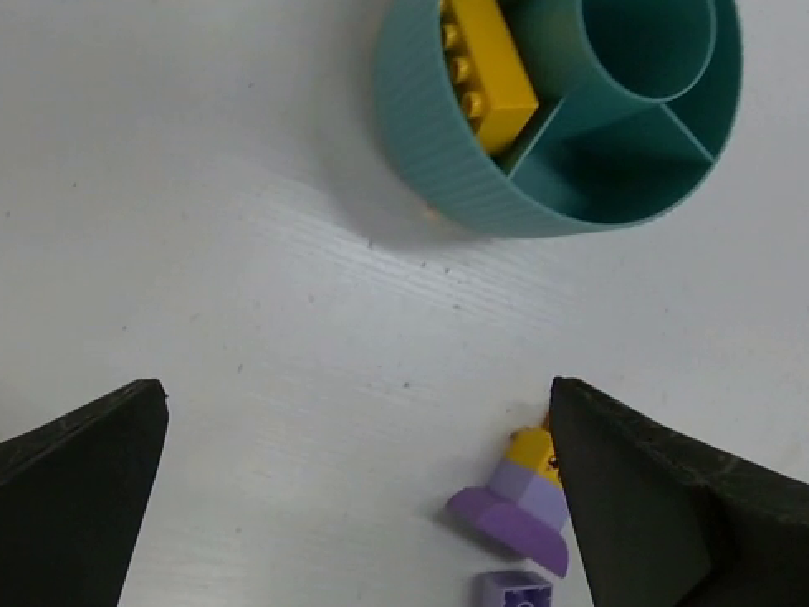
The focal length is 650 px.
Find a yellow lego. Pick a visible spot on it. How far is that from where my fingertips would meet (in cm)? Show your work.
Where the fingertips would meet: at (353, 392), depth ≈ 14.9 cm
Yellow lego: at (497, 96), depth ≈ 23.1 cm
Ahead = object depth - fingertip depth = 23.1 - 14.9 = 8.2 cm
Right of the fingertips ≈ 4.8 cm
Down from the fingertips ≈ -9.7 cm
Straight-line distance = sqrt(ahead^2 + right^2 + down^2) = sqrt(8.2^2 + 4.8^2 + (-9.7)^2) = 13.6 cm
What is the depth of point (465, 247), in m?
0.341
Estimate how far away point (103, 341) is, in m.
0.281
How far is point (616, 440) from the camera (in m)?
0.110
